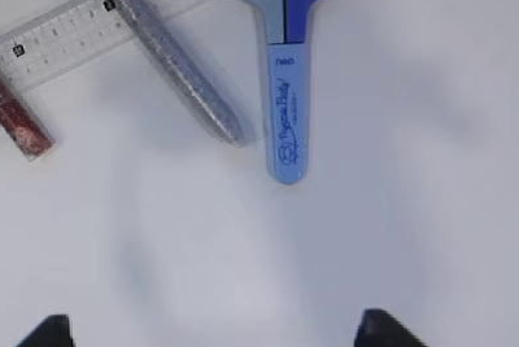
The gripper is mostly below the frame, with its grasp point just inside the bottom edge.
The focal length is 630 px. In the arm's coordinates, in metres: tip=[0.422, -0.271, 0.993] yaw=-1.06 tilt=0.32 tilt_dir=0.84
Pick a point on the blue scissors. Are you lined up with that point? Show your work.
Blue scissors: pixel (286, 52)
Going straight down, the gripper lands at: (245, 195)
Gap right in the image ≈ 0.019 m
Gap up in the image ≈ 0.072 m
Image right, in the arm's axes = (cos(yaw), sin(yaw)) = (cos(-1.06), sin(-1.06)) = (0.489, -0.872)
Image up, in the arm's axes = (-sin(yaw), cos(yaw)) = (0.872, 0.489)
Move = gap right × image right + gap up × image up = 0.019 × (0.489, -0.872) + 0.072 × (0.872, 0.489) = (0.072, 0.019) m
New position = tip + move = (0.422, -0.271) + (0.072, 0.019) = (0.494, -0.252) m
Length of the move = √(0.072² + 0.019²) = 0.074 m
Lined up (within 0.02 m)? 0.074 ≥ 0.02, so no
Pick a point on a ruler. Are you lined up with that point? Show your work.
Ruler: pixel (72, 33)
Going straight down, the gripper lands at: (245, 195)
Gap right in the image ≈ -0.084 m
Gap up in the image ≈ 0.081 m
Image right, in the arm's axes = (cos(yaw), sin(yaw)) = (cos(-1.06), sin(-1.06)) = (0.489, -0.872)
Image up, in the arm's axes = (-sin(yaw), cos(yaw)) = (0.872, 0.489)
Move = gap right × image right + gap up × image up = -0.084 × (0.489, -0.872) + 0.081 × (0.872, 0.489) = (0.030, 0.113) m
New position = tip + move = (0.422, -0.271) + (0.030, 0.113) = (0.452, -0.158) m
Length of the move = √(0.030² + 0.113²) = 0.117 m
Lined up (within 0.02 m)? 0.117 ≥ 0.02, so no
